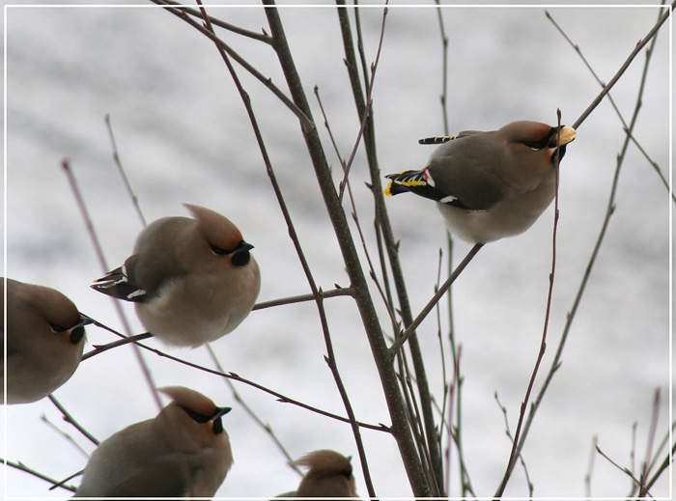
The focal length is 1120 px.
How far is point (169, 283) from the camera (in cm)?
83.7
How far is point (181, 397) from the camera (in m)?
0.754
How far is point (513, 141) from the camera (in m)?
0.901
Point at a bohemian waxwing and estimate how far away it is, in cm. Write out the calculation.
Location: (490, 179)
Opposite edges: (385, 194), (575, 136)
Apparent size = √((575 − 385)² + (194 − 136)²) = 199 px
Real size ≈ 16.5 cm
Depth = focal length × real size / apparent size = 1120 × 16.5 / 199 = 92.9 cm
